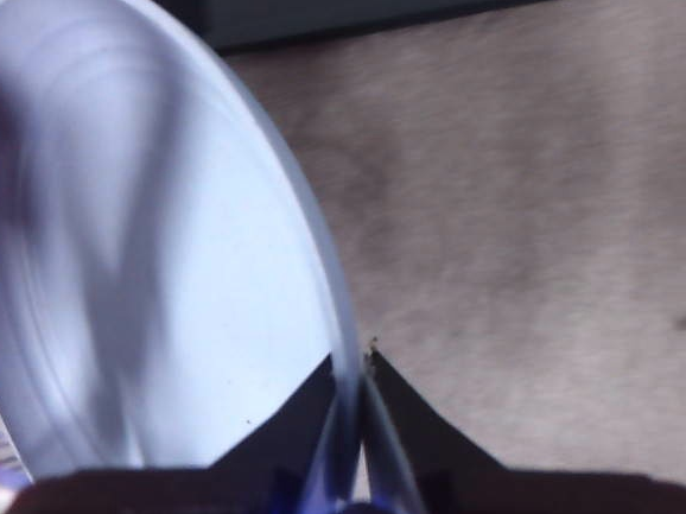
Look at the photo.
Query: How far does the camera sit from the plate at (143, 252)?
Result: 8.0in.
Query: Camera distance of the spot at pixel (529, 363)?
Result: 8.8in.
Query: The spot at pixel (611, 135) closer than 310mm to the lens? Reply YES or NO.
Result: YES.
